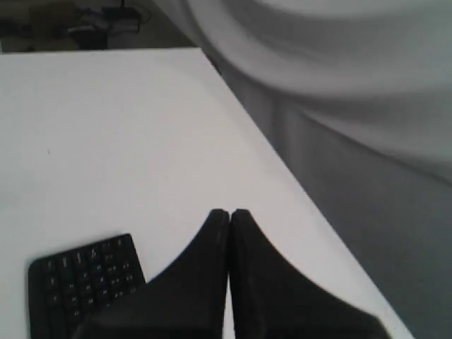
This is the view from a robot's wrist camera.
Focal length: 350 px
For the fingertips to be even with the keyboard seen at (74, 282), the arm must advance 29.6 cm.
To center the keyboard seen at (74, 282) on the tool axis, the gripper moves 20.7 cm left and 26.2 cm down.
